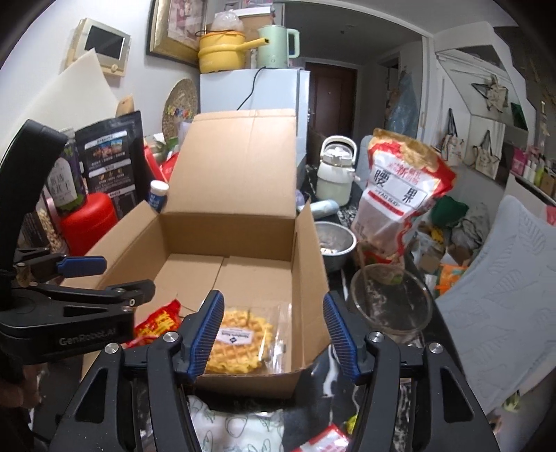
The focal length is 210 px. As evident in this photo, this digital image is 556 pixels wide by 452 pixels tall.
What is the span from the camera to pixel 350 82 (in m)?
2.799

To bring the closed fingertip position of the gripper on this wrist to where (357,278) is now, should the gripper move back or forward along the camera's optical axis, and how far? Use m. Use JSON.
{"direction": "forward", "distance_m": 0.062}

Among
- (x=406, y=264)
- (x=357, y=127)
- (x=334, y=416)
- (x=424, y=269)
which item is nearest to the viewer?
(x=334, y=416)

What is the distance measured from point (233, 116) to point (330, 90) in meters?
3.592

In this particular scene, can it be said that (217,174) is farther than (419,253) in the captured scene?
No

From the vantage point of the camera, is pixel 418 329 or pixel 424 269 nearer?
pixel 418 329

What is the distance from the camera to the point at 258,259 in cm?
37.4

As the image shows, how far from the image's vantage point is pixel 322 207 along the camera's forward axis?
0.506 meters

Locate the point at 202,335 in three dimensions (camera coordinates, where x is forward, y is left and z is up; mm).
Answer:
(81, 30, -42)

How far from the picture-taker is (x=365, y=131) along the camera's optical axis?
115.14 inches

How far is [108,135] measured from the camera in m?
0.261

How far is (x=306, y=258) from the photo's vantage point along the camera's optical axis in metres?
0.228

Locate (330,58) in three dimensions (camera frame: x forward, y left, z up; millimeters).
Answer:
(2553, -956, 2975)

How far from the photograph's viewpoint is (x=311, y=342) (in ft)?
0.483

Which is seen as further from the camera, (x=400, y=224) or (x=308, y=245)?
(x=400, y=224)

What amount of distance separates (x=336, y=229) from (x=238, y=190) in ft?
0.630

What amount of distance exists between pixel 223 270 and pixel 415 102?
85.21 inches

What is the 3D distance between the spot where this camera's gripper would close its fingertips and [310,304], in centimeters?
6.1

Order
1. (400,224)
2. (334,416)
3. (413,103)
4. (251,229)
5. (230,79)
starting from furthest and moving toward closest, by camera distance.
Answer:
(413,103), (230,79), (251,229), (400,224), (334,416)

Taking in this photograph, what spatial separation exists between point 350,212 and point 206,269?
402 millimetres

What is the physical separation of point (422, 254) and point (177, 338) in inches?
66.01

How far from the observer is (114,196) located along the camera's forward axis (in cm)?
30.4

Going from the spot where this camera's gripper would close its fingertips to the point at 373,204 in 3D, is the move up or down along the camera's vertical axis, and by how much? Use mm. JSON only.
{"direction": "up", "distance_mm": 88}

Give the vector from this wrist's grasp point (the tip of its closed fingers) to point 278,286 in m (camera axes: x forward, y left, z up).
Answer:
(0.196, -0.007, -0.039)

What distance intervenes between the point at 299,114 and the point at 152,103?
635 mm

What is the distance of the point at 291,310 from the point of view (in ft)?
0.935

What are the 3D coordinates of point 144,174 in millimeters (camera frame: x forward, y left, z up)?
(329, 237, 115)
